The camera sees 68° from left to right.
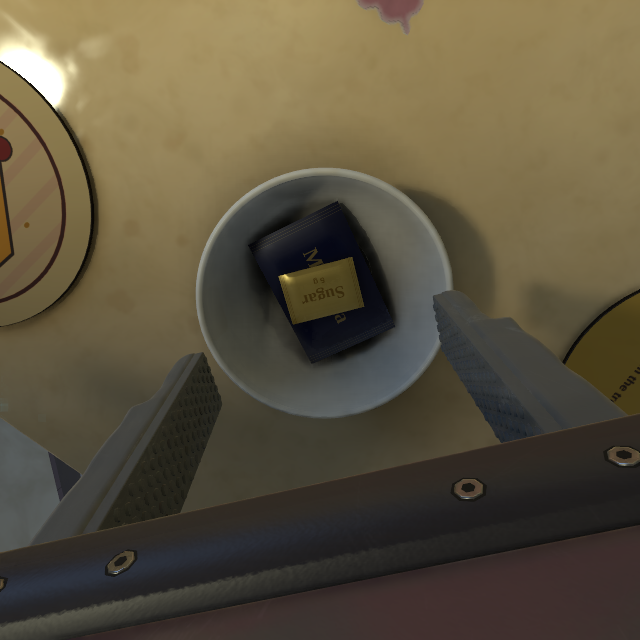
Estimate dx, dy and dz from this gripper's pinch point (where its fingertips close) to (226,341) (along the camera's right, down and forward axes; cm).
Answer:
(-5.0, -0.1, 6.4)

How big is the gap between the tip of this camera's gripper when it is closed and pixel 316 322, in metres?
0.08

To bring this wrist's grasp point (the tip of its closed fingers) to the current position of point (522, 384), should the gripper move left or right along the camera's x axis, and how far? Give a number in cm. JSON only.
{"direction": "right", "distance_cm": 4.4}

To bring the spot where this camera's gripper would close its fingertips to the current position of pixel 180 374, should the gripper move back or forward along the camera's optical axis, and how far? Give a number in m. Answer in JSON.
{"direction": "back", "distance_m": 0.019}

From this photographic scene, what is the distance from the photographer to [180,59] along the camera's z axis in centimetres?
24.9

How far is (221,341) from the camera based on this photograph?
0.24m

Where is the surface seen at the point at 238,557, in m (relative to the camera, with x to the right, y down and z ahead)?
(-0.011, 0.032, 0.064)

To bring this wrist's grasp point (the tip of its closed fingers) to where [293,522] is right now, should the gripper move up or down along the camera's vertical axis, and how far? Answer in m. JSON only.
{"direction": "down", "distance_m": 0.016}

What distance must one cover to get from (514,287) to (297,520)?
0.838ft

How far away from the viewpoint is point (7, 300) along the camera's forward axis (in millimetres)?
285

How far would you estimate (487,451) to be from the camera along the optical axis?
0.07 m

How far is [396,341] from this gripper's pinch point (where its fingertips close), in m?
0.09

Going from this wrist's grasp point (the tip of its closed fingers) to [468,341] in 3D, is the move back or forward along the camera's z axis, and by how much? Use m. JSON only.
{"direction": "back", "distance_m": 0.050}

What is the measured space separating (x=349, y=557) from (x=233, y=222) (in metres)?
0.19

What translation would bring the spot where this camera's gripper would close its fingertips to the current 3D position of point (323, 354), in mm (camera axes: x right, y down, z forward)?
(1, 7, 86)

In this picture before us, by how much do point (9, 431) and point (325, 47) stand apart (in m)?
1.27

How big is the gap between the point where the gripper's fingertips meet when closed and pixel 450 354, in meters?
0.05

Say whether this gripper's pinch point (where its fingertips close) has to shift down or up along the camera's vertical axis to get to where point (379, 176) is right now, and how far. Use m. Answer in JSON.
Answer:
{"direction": "up", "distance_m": 0.093}

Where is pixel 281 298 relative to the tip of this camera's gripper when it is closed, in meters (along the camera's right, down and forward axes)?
(-0.022, -0.024, 0.074)

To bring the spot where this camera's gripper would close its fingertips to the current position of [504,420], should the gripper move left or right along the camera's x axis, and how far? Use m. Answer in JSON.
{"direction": "right", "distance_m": 0.043}
